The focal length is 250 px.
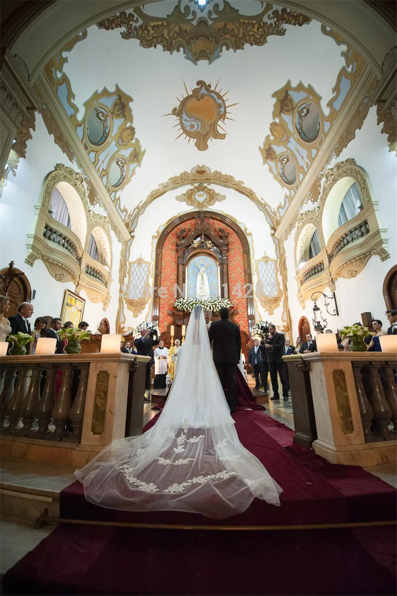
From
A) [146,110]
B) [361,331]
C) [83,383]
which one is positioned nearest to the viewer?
[83,383]

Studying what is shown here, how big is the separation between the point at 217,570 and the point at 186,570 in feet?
0.46

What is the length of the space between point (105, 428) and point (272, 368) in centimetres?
456

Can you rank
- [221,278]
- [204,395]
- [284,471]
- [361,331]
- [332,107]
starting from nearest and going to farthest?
[284,471] < [361,331] < [204,395] < [332,107] < [221,278]

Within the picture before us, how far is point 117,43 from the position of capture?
6.77 m

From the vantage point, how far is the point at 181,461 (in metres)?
1.99

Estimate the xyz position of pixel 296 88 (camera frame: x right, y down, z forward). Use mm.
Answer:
(2958, -6352, 7609)

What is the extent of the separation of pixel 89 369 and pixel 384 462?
8.31 feet

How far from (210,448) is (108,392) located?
3.42ft

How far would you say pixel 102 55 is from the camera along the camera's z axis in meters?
6.79

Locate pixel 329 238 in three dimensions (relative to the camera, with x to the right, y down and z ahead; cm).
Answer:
(384, -173, 734)

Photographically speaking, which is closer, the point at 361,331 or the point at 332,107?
the point at 361,331

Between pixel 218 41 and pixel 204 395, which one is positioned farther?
pixel 218 41

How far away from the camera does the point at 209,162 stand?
10977 millimetres

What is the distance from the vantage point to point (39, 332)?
4.63 metres

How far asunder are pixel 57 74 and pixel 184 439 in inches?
333

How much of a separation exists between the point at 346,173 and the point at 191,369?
6.71m

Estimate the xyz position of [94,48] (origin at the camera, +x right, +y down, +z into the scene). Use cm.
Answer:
(-273, -652, 655)

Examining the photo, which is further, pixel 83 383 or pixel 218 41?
pixel 218 41

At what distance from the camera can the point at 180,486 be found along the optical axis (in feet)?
5.18

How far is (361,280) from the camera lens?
6.29m

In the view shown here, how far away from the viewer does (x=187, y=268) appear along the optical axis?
42.5ft

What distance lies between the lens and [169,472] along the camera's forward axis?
5.91 feet
